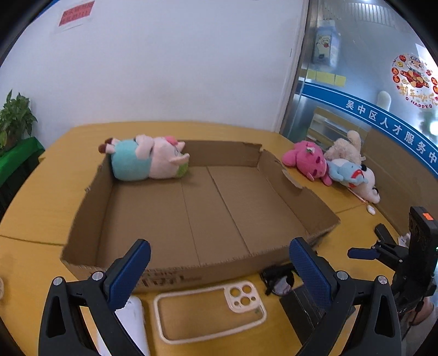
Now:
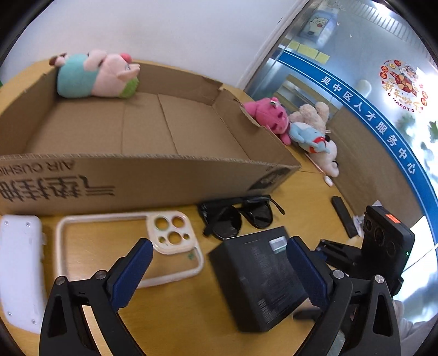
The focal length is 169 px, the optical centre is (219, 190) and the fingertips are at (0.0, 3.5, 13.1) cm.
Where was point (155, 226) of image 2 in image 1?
[230, 295]
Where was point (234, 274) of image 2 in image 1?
[288, 320]
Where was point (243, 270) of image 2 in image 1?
[298, 317]
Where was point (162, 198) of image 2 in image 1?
[235, 275]
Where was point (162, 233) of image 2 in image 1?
[236, 299]
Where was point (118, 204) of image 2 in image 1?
[202, 282]
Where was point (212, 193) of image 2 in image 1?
[270, 264]
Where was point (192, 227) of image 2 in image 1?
[257, 291]
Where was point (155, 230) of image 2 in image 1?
[231, 297]
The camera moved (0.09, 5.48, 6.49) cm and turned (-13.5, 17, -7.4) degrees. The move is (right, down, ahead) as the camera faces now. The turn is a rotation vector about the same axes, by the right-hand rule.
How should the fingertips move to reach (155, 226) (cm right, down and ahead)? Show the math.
In image 1: (230, 295)
Lens distortion: too large to triangulate
Depth ≈ 15.7 cm
Right of the camera ≈ -6.4 cm
Down from the camera ≈ 3.7 cm
From the fingertips = (right, down, depth) - fingertips = (-6.4, 3.7, 15.7) - (0.0, 3.5, 13.1) = (-6.4, 0.2, 2.6) cm
Between the fingers? no
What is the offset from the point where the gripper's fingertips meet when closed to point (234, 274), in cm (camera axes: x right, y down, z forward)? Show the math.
In image 1: (288, 320)
Lens distortion: too large to triangulate
Depth ≈ 14.1 cm
Right of the camera ≈ 1.4 cm
Down from the camera ≈ 7.8 cm
From the fingertips = (right, down, depth) - fingertips = (1.4, 7.8, 14.1) - (0.0, 3.5, 13.1) = (1.4, 4.3, 1.0) cm
Between the fingers? no
